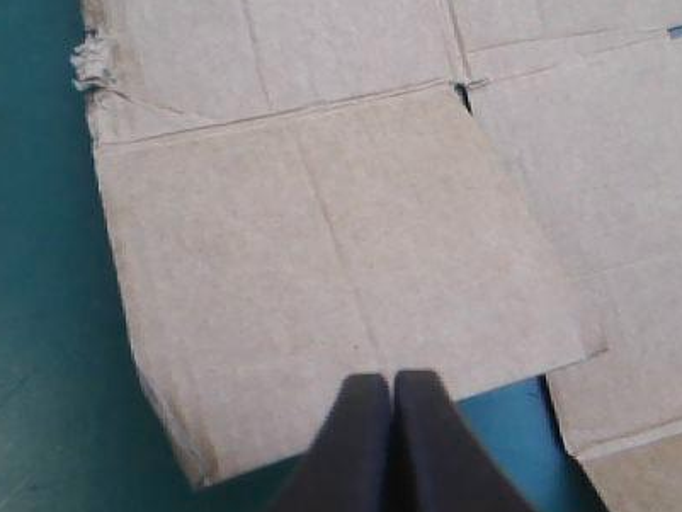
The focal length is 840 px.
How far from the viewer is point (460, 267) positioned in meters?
0.21

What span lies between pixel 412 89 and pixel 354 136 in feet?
0.07

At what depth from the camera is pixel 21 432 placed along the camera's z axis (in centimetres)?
21.6

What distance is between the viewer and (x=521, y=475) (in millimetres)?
220

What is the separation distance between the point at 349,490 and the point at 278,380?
106mm

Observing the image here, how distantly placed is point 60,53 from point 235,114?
4.8 centimetres

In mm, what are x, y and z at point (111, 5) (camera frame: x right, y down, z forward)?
(-60, -66, 221)

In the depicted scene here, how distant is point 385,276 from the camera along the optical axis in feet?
0.67

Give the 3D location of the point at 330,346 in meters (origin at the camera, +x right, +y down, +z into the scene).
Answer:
(-0.002, 0.021, 0.195)

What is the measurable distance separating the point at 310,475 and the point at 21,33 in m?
0.17

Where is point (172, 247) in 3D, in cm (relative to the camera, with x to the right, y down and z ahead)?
(-4.0, -0.2, 20.1)

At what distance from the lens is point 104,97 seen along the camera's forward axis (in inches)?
8.55

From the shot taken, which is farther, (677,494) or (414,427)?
(677,494)

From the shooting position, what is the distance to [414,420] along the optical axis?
0.328 ft

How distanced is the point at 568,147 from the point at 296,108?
74mm

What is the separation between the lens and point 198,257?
0.20 m

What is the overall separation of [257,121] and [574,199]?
8.7 cm

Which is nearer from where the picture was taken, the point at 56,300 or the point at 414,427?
the point at 414,427

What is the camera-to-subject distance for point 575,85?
0.23 metres

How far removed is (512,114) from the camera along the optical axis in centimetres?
22.4

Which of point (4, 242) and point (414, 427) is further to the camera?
point (4, 242)
